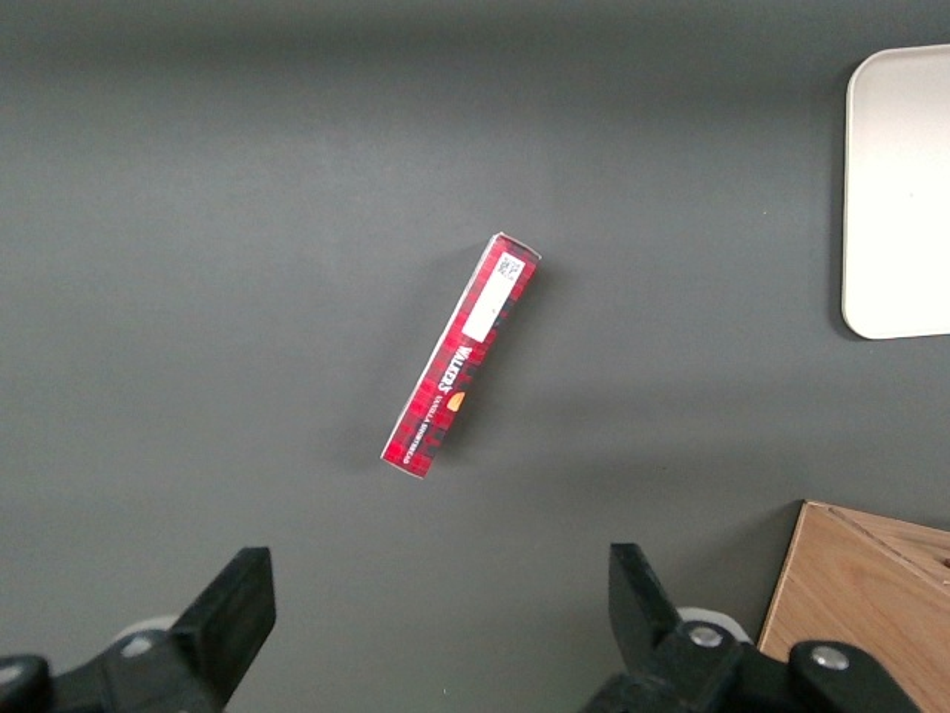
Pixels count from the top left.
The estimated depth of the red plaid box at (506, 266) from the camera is 467 mm.
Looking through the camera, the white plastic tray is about 557 mm away.
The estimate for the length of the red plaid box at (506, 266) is 216 mm.
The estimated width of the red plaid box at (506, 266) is 38 mm.
